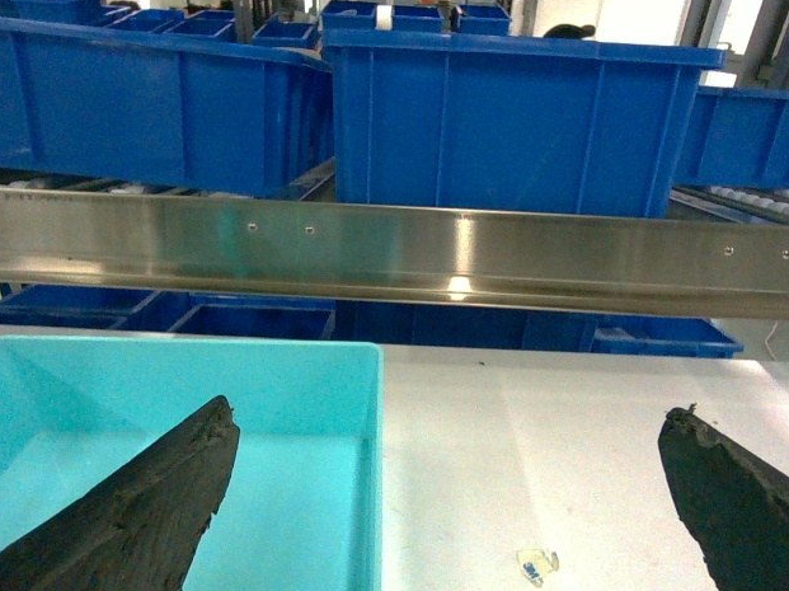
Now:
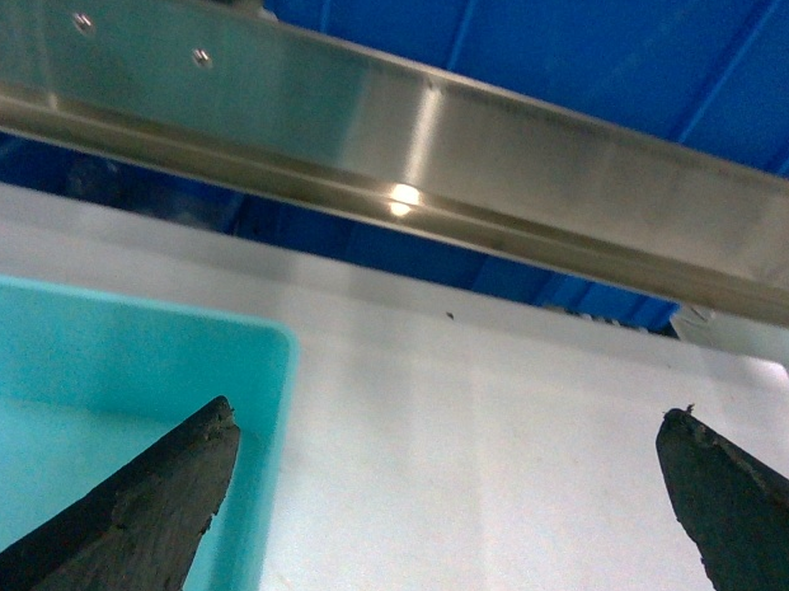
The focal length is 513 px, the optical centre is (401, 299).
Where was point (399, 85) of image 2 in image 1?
[413, 220]
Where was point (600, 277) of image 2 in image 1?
[569, 308]
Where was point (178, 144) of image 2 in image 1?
[298, 279]
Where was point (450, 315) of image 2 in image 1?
[481, 363]
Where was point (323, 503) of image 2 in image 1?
[415, 469]
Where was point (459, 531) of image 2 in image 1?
[508, 476]
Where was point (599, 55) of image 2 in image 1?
[516, 181]
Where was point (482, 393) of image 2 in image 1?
[512, 403]
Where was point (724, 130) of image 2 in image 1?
[606, 202]
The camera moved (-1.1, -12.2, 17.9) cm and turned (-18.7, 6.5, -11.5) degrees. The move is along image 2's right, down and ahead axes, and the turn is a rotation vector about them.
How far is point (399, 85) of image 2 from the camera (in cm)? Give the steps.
Match in image 1: (413, 220)
Lens distortion: small
Without the rotation = (413, 220) rotated by (18.7, -6.5, 11.5) degrees = (388, 32)
Parallax in y = 32 - 85 = -53 px
Pixels from centre = 32 - 299 = -267 px
Depth = (focal length * move down - pixels from centre * move ahead) / parallax = (513 * (-12.2) - (-267) * 17.9) / (-53) = (-6258.6 - (-4779.3)) / (-53) = -1479.3 / (-53) = 27.9 cm
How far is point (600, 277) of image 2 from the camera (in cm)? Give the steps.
Match in image 1: (569, 308)
Lens distortion: small
Without the rotation = (569, 308) rotated by (18.7, -6.5, 11.5) degrees = (523, 167)
Parallax in y = 167 - 277 = -110 px
Pixels from centre = 167 - 299 = -132 px
Depth = (focal length * move down - pixels from centre * move ahead) / parallax = (513 * (-12.2) - (-132) * 17.9) / (-110) = (-6258.6 - (-2362.8)) / (-110) = -3895.8 / (-110) = 35.4 cm
